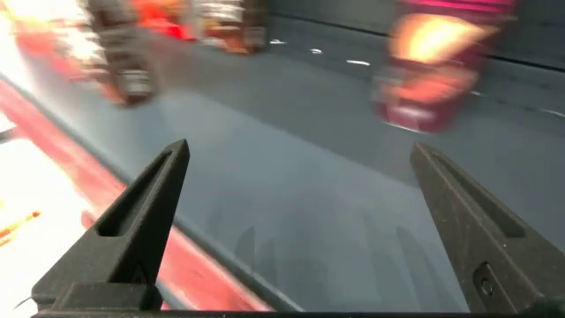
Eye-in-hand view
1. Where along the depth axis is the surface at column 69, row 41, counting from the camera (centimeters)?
Roughly 35.1 centimeters from the viewpoint.
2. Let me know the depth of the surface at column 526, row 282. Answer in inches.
Depth: 2.5 inches.
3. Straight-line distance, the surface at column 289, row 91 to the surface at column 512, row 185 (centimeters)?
That's roughly 26.0 centimeters.
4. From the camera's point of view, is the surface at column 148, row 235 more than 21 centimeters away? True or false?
false
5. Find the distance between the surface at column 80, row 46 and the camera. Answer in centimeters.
About 33.3 centimeters.
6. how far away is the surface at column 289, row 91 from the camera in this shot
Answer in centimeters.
Around 38.0 centimeters.
